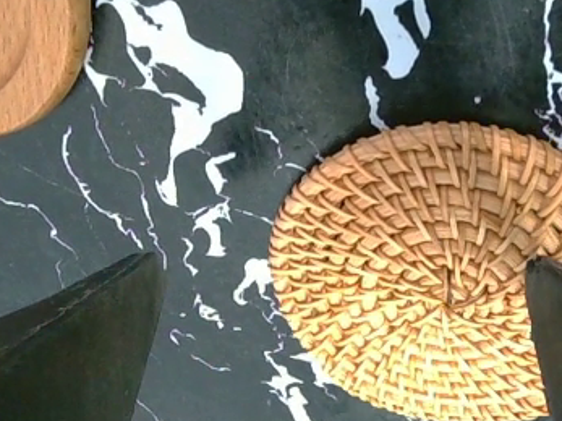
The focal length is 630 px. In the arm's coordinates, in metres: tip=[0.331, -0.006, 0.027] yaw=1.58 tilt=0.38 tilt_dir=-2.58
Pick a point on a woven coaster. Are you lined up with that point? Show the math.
Woven coaster: at (404, 243)
Spot straight below the gripper: (349, 242)
Offset right in the picture ≈ 0.014 m
Offset up in the picture ≈ 0.002 m
Picture right, in the arm's axes = (cos(yaw), sin(yaw)) = (cos(1.58), sin(1.58)) = (-0.009, 1.000)
Picture up, in the arm's axes = (-sin(yaw), cos(yaw)) = (-1.000, -0.009)
Move = offset right · picture right + offset up · picture up = 0.014 · (-0.009, 1.000) + 0.002 · (-1.000, -0.009) = (-0.002, 0.014) m
Goal = tip + move = (0.331, -0.006) + (-0.002, 0.014) = (0.329, 0.008) m
Length of the move = √((-0.002)² + 0.014²) = 0.014 m
Lined up (within 0.02 m)? 0.014 < 0.02, so yes
